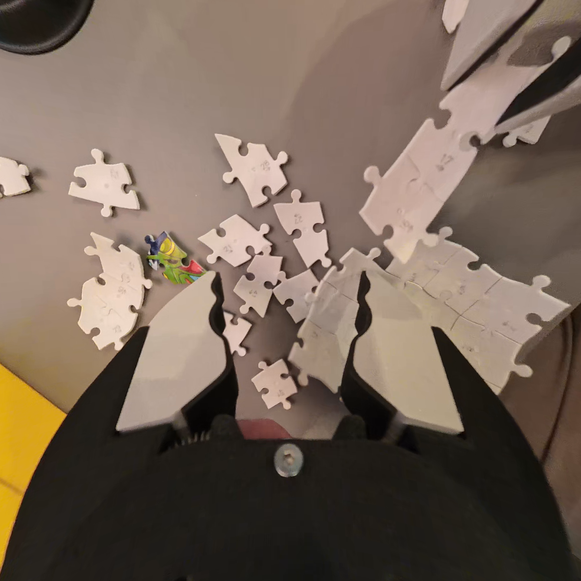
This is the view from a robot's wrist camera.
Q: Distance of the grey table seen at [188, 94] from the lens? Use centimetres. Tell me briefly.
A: The camera is separated from the grey table seen at [188, 94] by 12.7 cm.
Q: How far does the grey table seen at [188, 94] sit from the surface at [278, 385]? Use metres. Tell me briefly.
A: Straight-line distance, the surface at [278, 385] to the grey table seen at [188, 94]: 0.181 m.
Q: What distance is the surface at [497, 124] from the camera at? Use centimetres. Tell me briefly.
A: In this image, the depth of the surface at [497, 124] is roughly 8.1 cm.
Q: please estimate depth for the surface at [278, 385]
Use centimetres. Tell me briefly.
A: From the lens, the surface at [278, 385] is about 17.1 cm away.
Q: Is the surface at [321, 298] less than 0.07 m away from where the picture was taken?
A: nope
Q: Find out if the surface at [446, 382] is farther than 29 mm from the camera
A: yep
